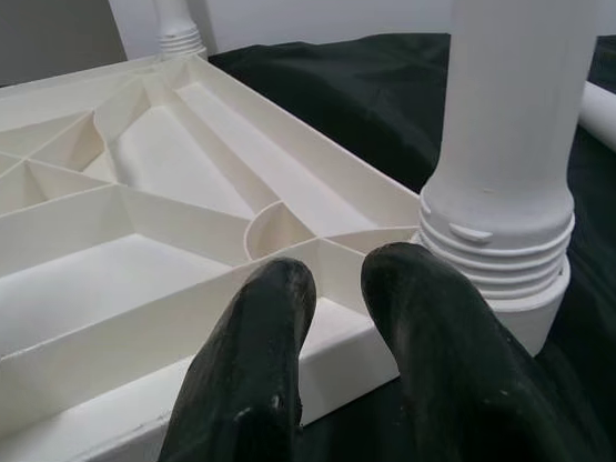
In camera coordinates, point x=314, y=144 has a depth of 24.8 centimetres.
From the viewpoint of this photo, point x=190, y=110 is 36.8 centimetres away.
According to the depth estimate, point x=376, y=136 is 29.9 centimetres from the camera.
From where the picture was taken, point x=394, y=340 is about 8.5 centimetres away.
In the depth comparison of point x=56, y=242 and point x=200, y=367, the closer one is point x=200, y=367.
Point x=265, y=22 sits 48.8 centimetres from the camera.
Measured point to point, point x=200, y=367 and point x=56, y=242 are 20.2 centimetres apart.
